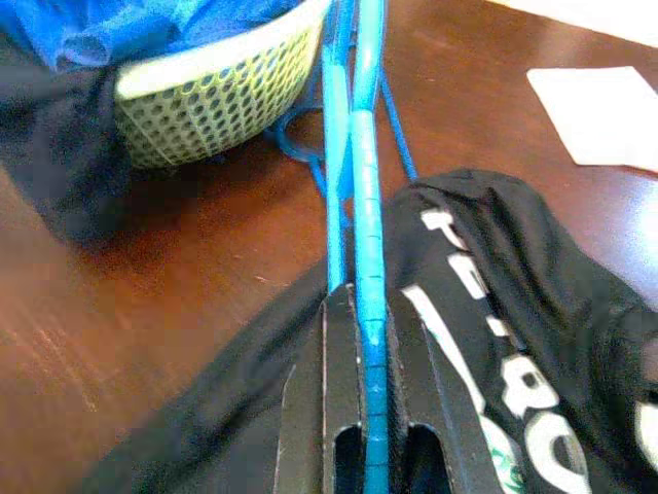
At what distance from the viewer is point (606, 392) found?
8.08 inches

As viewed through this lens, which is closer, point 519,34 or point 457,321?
point 457,321

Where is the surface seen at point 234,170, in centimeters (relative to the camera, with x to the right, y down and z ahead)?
(-7.2, -5.4, 31.8)

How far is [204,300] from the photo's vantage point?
25.6cm

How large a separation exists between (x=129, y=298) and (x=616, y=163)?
362mm

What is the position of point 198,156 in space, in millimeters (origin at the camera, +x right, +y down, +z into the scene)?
(-98, -63, 313)

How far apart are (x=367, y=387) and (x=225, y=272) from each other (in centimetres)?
20.1

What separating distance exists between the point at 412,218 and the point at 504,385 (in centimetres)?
11.0

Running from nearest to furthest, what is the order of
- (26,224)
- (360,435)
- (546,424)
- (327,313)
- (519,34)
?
(360,435) → (327,313) → (546,424) → (26,224) → (519,34)

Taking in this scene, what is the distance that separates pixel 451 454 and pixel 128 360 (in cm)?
22.2

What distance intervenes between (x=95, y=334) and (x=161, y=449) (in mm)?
89

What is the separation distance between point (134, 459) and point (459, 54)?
42.3cm

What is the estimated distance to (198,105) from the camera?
262mm

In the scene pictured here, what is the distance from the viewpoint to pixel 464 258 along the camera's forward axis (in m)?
0.25

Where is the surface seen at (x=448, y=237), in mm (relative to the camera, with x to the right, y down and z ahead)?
(74, -2, 258)

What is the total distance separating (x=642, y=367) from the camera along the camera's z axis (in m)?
0.21

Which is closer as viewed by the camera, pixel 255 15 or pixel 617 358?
pixel 617 358

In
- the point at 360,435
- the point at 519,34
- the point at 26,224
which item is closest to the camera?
the point at 360,435

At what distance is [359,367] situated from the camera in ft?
0.24

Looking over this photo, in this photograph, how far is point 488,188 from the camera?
0.28 meters

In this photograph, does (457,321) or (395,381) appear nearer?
(395,381)

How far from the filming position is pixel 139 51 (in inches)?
8.93

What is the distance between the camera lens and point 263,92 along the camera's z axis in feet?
0.93
